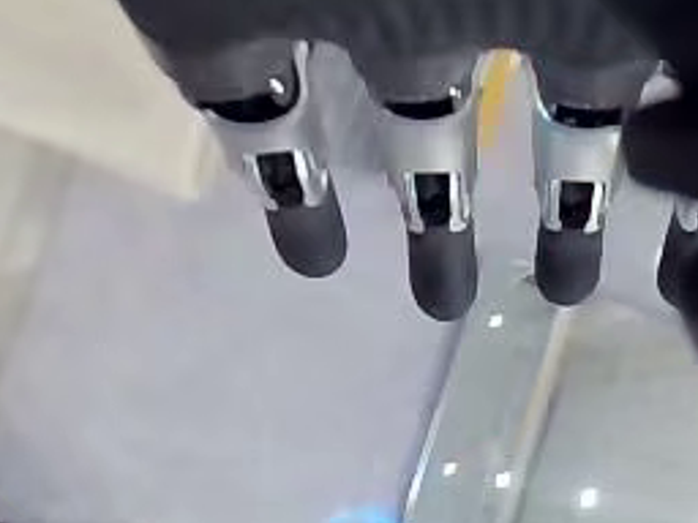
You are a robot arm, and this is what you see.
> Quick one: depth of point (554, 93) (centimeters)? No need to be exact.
That's 14 cm.
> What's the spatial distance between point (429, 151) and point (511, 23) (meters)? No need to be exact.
They're about 0.08 m apart.
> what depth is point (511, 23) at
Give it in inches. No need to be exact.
That's 3 in.
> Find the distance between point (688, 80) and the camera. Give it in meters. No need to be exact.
0.07 m or so.
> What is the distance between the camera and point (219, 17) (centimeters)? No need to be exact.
Maybe 10 cm.
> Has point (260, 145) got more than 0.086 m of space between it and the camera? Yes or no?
yes
